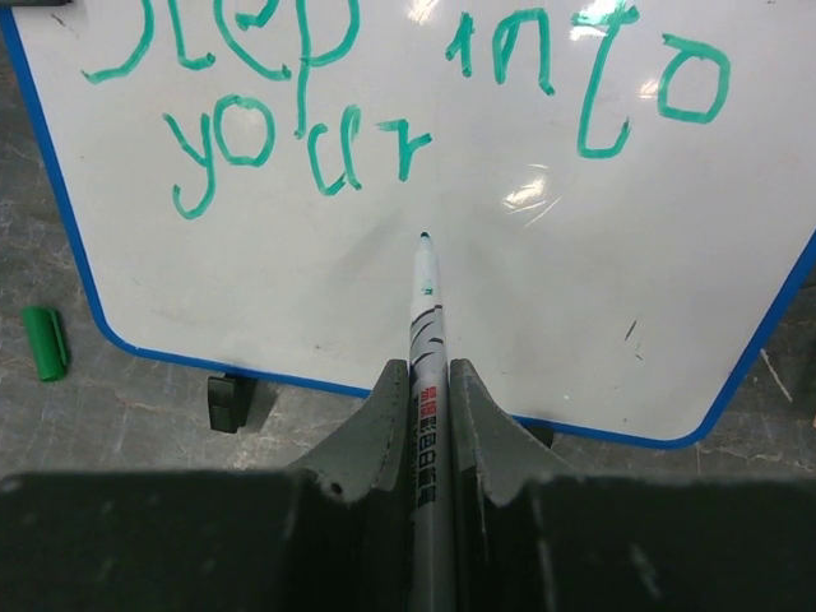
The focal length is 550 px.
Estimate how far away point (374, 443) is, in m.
0.09
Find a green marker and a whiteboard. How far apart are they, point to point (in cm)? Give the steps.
Green marker: pixel (41, 318), depth ≈ 29.2 cm
Whiteboard: pixel (622, 152), depth ≈ 18.2 cm
Gap in the image plane ≈ 27.9 cm
Depth gap = 29.2 - 18.2 = 11.0 cm
Distance = √(gap in the image plane² + depth gap²) = √(27.9² + 11.0²) = 30.0 cm
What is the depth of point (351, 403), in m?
0.29
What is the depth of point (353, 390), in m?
0.26
